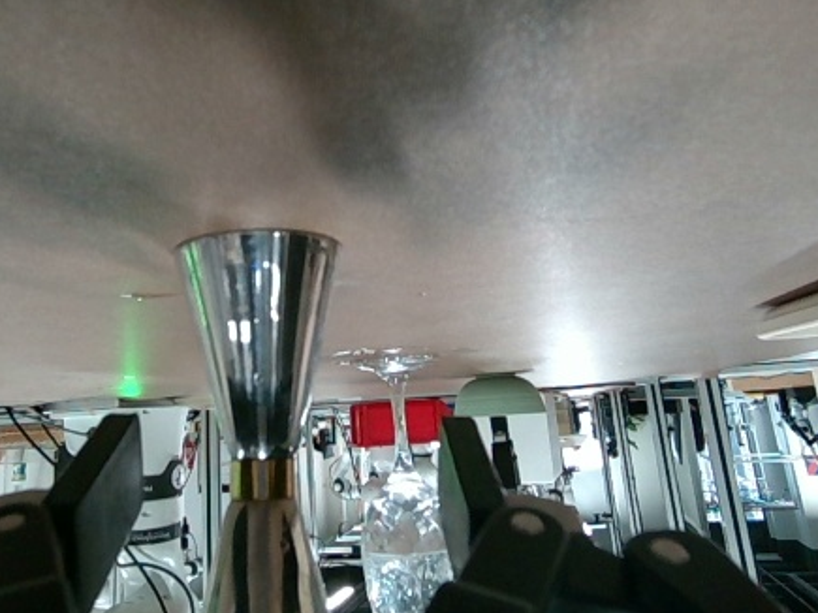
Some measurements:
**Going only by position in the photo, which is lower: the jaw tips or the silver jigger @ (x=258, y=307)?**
the jaw tips

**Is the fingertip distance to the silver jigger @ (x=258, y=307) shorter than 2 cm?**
no

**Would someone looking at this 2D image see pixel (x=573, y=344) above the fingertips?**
yes

